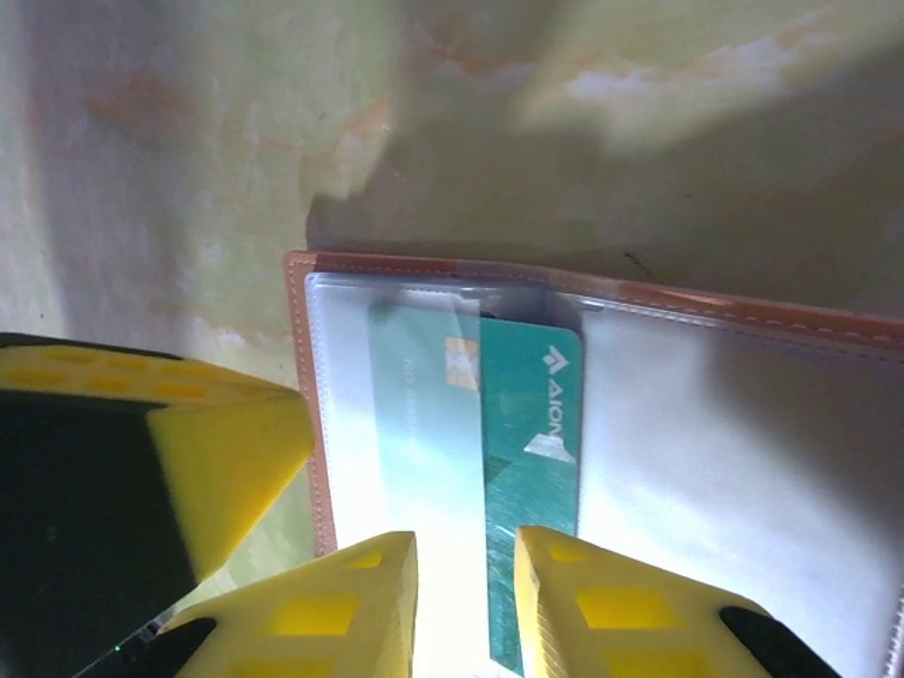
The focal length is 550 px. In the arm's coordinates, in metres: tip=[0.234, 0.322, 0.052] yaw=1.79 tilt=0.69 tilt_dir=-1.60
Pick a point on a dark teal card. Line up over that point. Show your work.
Dark teal card: at (533, 452)
Spot straight below the gripper: (548, 487)
Offset right in the picture ≈ -0.003 m
Offset up in the picture ≈ 0.007 m
Picture right, in the arm's axes = (cos(yaw), sin(yaw)) = (cos(1.79), sin(1.79)) = (-0.217, 0.976)
Picture up, in the arm's axes = (-sin(yaw), cos(yaw)) = (-0.976, -0.217)
Move = offset right · picture right + offset up · picture up = -0.003 · (-0.217, 0.976) + 0.007 · (-0.976, -0.217) = (-0.006, -0.004) m
New position = tip + move = (0.234, 0.322) + (-0.006, -0.004) = (0.228, 0.318) m
Distance to move = √((-0.006)² + (-0.004)²) = 0.007 m
Lined up before moving (within 0.02 m)? 0.007 < 0.02, so yes
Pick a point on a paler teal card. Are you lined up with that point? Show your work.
Paler teal card: at (425, 410)
Spot straight below the gripper: (548, 487)
Offset right in the picture ≈ -0.031 m
Offset up in the picture ≈ 0.010 m
Picture right, in the arm's axes = (cos(yaw), sin(yaw)) = (cos(1.79), sin(1.79)) = (-0.217, 0.976)
Picture up, in the arm's axes = (-sin(yaw), cos(yaw)) = (-0.976, -0.217)
Move = offset right · picture right + offset up · picture up = -0.031 · (-0.217, 0.976) + 0.010 · (-0.976, -0.217) = (-0.003, -0.032) m
New position = tip + move = (0.234, 0.322) + (-0.003, -0.032) = (0.231, 0.290) m
Distance to move = √((-0.003)² + (-0.032)²) = 0.032 m
Lined up (within 0.02 m)? 0.032 ≥ 0.02, so no
